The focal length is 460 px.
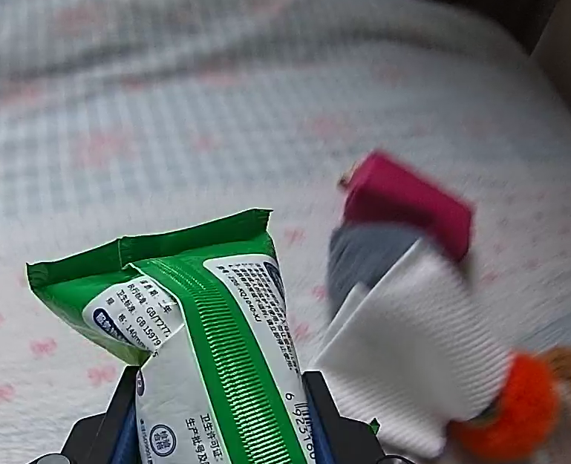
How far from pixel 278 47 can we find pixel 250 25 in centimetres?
3.8

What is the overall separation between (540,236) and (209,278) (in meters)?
0.46

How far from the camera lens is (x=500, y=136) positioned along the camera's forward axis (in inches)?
21.59

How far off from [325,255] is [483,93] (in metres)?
0.42

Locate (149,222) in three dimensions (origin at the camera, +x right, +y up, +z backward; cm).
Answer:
(-9.9, 0.8, -32.7)

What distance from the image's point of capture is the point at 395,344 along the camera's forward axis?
250 millimetres

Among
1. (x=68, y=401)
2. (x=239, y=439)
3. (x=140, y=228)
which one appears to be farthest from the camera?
(x=140, y=228)

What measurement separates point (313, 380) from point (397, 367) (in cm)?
16.2

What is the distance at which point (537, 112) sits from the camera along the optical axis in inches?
25.41

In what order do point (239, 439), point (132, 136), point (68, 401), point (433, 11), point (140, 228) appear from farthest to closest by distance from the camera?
1. point (433, 11)
2. point (132, 136)
3. point (140, 228)
4. point (68, 401)
5. point (239, 439)

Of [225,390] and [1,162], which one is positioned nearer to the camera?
[225,390]

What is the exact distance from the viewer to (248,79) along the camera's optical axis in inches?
17.89

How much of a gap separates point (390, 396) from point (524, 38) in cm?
90.8

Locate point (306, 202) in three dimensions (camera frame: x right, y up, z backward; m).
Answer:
(0.017, 0.025, -0.383)

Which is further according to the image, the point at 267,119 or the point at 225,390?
the point at 267,119

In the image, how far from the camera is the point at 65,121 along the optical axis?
1.196 ft

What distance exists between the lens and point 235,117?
422mm

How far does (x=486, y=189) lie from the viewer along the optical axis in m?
0.47

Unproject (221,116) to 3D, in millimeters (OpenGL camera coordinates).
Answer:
(-57, 108, -417)

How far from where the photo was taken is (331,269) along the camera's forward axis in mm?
308

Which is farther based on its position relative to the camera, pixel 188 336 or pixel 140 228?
pixel 140 228

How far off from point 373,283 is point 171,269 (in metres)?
0.18

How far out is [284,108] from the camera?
1.467 feet
